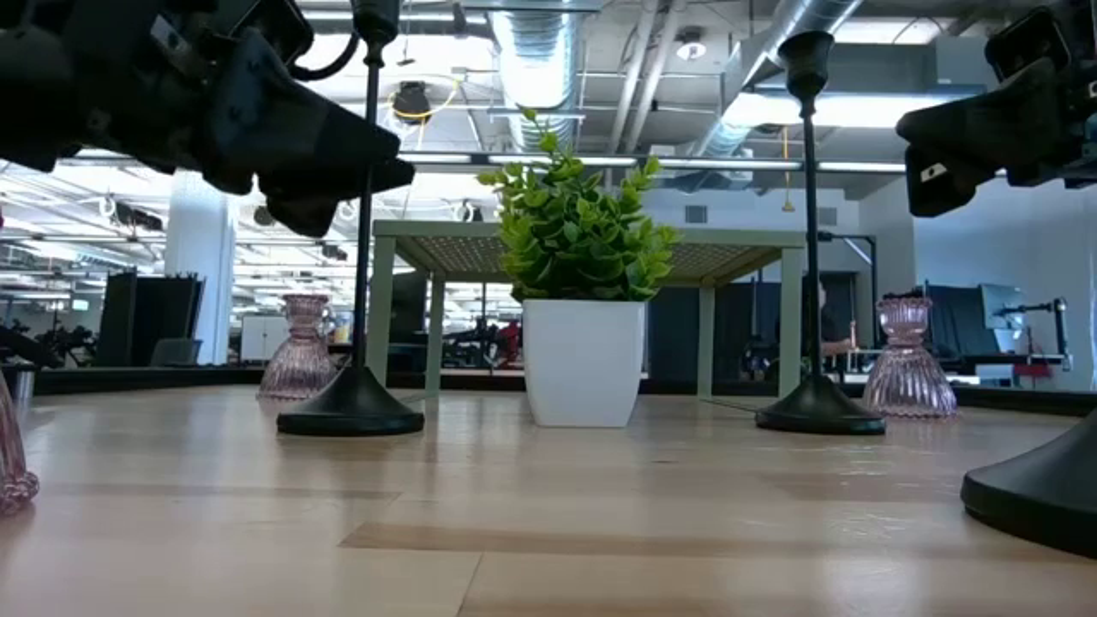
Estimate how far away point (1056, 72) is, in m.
0.356
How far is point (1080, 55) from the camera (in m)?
0.344
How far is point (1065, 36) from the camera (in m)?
0.345
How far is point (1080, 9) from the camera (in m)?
0.338
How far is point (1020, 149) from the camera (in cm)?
33.3
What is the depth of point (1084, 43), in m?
0.343
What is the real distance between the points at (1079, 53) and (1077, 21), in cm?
1.9
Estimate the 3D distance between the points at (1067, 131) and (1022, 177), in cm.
5.4
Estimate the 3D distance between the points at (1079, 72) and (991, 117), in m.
0.053
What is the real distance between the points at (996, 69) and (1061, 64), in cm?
4.2
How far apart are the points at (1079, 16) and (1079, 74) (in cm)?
3.7
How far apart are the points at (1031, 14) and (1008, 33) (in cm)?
1.8
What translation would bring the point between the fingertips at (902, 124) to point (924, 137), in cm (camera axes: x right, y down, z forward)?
1.2, 1.0, -0.3
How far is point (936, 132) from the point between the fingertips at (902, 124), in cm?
2.0
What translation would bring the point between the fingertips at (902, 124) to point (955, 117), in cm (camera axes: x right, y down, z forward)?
2.7, -0.1, -1.0
